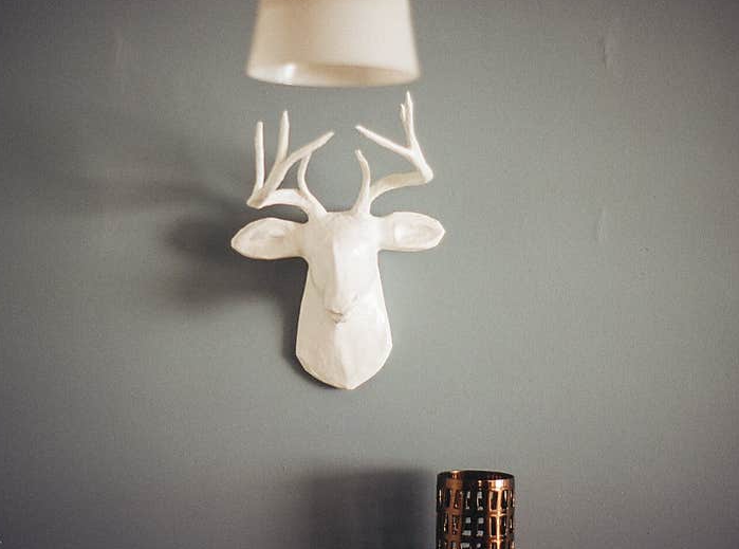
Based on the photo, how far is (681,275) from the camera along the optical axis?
2.98 meters

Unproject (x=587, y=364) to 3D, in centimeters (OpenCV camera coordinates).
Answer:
(58, 24, 296)

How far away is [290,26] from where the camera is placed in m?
1.98

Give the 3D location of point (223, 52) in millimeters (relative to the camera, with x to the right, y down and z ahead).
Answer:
(-396, -603, 2997)

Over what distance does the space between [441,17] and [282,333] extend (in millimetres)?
957

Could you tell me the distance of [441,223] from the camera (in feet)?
9.71

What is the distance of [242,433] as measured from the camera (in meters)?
2.95

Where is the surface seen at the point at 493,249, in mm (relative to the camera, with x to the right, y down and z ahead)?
(332, -68, 2972)

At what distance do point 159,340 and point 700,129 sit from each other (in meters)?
1.56

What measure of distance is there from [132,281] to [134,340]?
16cm

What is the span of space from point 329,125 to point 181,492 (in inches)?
41.9

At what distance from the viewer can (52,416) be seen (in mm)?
2964

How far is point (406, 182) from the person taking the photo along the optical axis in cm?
279

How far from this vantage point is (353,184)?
2.96 meters

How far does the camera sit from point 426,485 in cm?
294

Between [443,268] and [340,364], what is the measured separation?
38cm

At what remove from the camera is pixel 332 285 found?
269 cm

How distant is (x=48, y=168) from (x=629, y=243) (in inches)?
62.5
